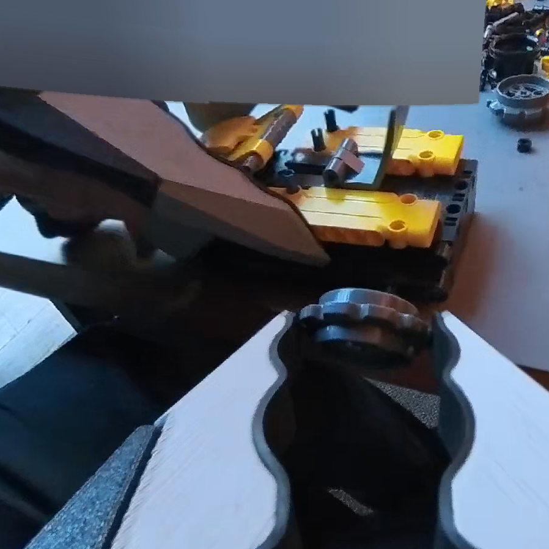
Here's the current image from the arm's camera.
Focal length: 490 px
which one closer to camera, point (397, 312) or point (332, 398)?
point (397, 312)

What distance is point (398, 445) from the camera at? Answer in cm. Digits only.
26.4

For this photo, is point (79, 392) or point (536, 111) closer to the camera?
point (536, 111)

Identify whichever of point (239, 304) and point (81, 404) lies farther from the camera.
point (81, 404)

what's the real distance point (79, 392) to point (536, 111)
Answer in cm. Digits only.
31.7

